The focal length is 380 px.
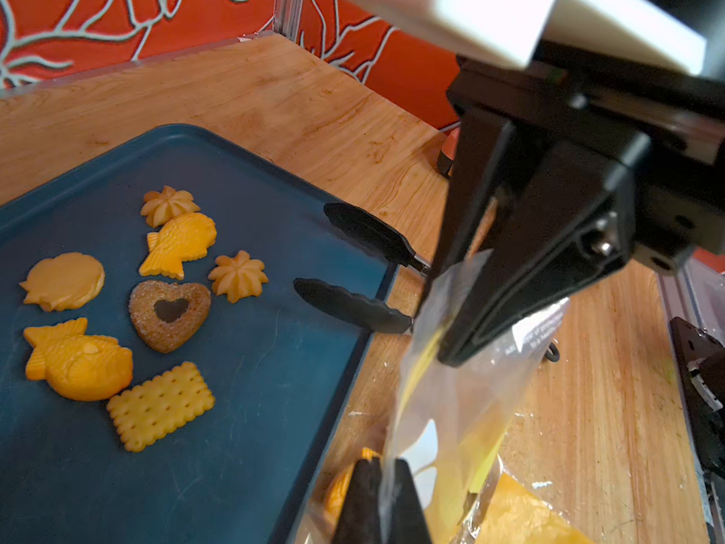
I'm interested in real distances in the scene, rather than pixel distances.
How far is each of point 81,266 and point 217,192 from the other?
0.134 metres

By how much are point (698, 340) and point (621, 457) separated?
24.2cm

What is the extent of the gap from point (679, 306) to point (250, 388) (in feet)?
1.866

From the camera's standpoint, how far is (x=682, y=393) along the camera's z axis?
393mm

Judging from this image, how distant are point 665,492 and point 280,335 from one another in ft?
1.122

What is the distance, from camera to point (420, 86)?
0.683m

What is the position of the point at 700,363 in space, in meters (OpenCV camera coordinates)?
(0.378, 0.096, 0.404)

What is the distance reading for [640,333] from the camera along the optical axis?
435 mm

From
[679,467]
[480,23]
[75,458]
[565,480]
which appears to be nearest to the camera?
[480,23]

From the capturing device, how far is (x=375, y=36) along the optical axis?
2.220 ft

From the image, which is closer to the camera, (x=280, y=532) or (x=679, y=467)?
(x=280, y=532)

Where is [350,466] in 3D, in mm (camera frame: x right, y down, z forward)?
(-7, 116, 249)

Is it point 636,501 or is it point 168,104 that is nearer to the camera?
point 636,501

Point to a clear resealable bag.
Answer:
[461, 405]

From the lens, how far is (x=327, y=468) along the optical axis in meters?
0.245

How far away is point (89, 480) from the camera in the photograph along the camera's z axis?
0.207 m

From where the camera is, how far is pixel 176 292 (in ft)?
0.906

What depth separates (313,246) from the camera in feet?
1.180
